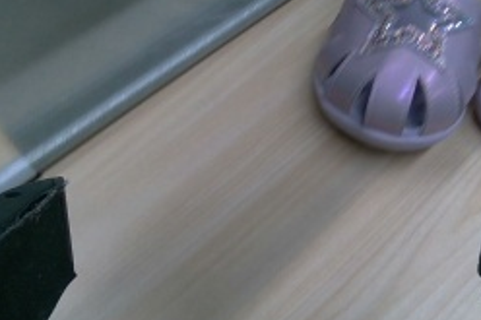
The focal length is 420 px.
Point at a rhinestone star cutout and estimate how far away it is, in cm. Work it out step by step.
Location: (417, 18)
Edges: (362, 49), (456, 8)
Apparent size = √((456 - 362)² + (49 - 8)²) = 103 px
Physical size ≈ 4.2 cm
Depth = focal length · physical size / apparent size = 420 · 4.2 / 103 = 17.1 cm
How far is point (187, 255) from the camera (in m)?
0.175
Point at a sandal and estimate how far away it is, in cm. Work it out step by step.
Location: (394, 68)
Edges: (341, 10), (477, 51)
Apparent size = √((477 - 341)² + (51 - 10)²) = 142 px
Physical size ≈ 6.1 cm
Depth = focal length · physical size / apparent size = 420 · 6.1 / 142 = 18.0 cm
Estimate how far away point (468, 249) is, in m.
0.171
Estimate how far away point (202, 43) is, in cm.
22.6
